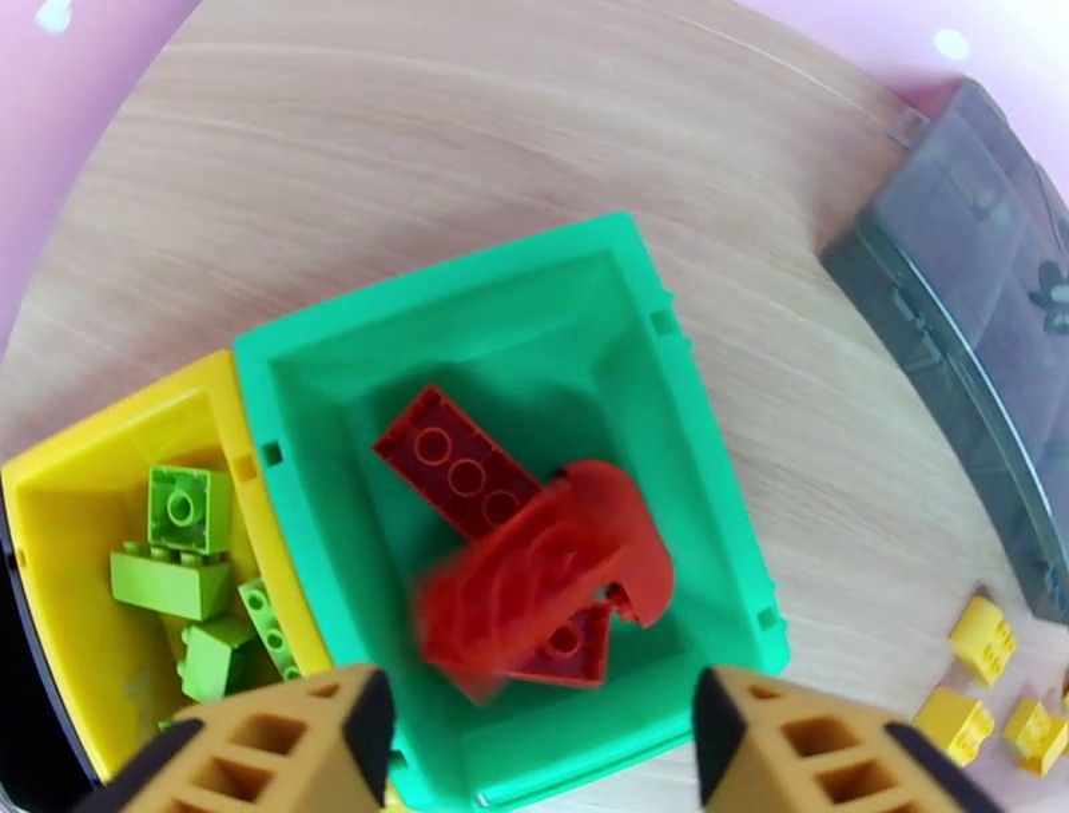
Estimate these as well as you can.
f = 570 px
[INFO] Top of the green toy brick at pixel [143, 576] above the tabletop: 4 cm
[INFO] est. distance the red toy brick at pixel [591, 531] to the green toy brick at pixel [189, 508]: 16 cm
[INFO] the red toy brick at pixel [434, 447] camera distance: 20 cm
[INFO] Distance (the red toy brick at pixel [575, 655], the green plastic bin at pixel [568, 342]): 12 cm
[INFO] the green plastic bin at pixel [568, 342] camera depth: 22 cm
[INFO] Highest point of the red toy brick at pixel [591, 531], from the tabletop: 5 cm
